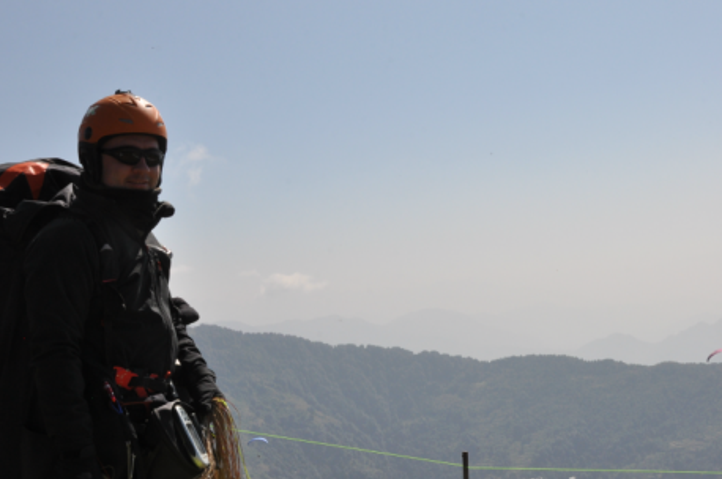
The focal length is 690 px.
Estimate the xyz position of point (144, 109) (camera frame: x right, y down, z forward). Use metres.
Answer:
(-0.84, -0.50, 2.68)

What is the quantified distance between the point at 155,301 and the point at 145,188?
440 millimetres

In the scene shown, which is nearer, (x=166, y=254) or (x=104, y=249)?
(x=104, y=249)

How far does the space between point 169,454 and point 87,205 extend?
3.17 feet

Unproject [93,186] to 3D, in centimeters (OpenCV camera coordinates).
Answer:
(-101, -20, 260)

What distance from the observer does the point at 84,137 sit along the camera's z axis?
2.62 m

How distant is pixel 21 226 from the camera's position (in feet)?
7.90

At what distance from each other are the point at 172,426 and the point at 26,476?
1.66ft

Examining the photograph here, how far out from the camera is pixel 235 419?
3.13m

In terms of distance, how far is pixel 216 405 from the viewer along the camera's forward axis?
9.77 feet

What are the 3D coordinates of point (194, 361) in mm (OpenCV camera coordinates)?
(-732, 537, 3013)

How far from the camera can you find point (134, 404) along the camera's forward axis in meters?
2.49

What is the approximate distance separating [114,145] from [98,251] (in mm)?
432

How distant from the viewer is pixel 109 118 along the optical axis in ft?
8.58

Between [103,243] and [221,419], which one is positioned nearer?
[103,243]

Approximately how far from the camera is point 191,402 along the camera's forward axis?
2944 mm

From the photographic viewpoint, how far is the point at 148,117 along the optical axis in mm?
2670

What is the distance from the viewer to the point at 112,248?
8.23ft

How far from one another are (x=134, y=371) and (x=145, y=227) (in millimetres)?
560

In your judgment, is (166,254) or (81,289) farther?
(166,254)

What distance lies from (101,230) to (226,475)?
1176 mm
